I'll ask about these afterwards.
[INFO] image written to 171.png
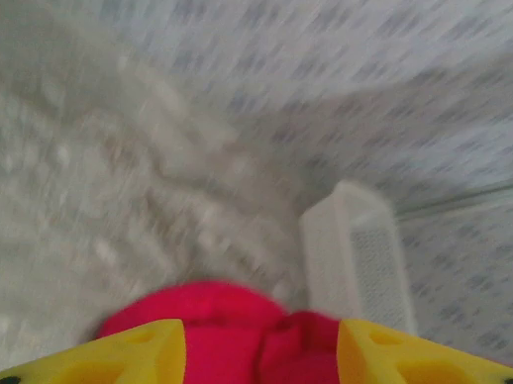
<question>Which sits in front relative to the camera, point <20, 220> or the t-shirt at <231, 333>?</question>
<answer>Point <20, 220> is closest.</answer>
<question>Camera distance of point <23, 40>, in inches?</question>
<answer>It's about 15.7in away.</answer>
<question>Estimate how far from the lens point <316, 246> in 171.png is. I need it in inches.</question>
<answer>Close to 27.1in.</answer>
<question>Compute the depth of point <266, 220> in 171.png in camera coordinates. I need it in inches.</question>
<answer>Maybe 25.8in.</answer>
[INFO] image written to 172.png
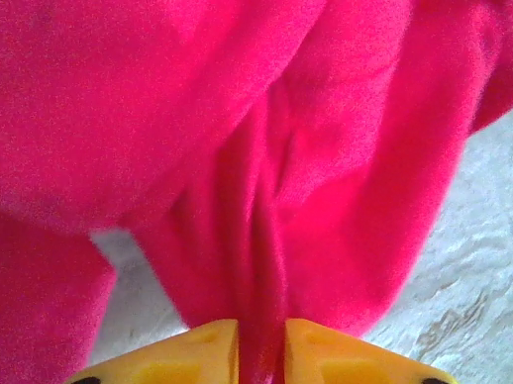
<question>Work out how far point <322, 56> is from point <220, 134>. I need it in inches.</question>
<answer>It's about 1.3in.</answer>
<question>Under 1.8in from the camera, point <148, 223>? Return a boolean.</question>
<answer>false</answer>
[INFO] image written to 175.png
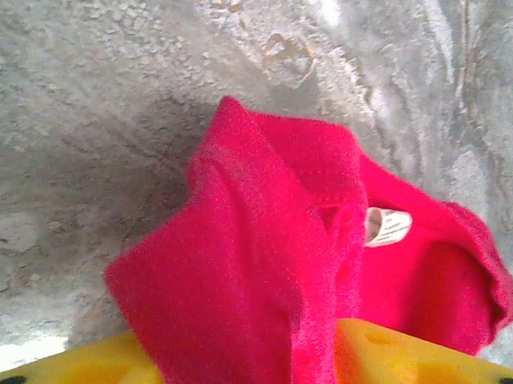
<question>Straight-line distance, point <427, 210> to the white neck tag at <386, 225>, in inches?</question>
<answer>Close to 1.0in.</answer>
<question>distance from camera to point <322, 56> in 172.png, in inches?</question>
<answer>I'd estimate 3.9in.</answer>
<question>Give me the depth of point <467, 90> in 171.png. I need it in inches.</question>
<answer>The camera is 23.1in from point <467, 90> in 171.png.</answer>
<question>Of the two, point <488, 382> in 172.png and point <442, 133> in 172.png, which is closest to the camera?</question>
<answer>Looks like point <442, 133> in 172.png.</answer>
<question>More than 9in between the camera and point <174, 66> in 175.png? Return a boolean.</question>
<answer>false</answer>
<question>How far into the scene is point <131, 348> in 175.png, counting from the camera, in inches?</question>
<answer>Roughly 2.9in from the viewpoint.</answer>
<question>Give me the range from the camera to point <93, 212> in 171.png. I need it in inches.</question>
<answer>Maybe 16.2in.</answer>
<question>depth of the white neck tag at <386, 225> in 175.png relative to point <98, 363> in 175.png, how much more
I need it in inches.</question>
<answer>Around 2.7in, I think.</answer>
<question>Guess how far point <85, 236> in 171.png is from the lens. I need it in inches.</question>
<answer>Point <85, 236> in 171.png sits about 15.6in away.</answer>
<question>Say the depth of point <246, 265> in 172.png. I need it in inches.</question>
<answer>It's roughly 3.8in from the lens.</answer>
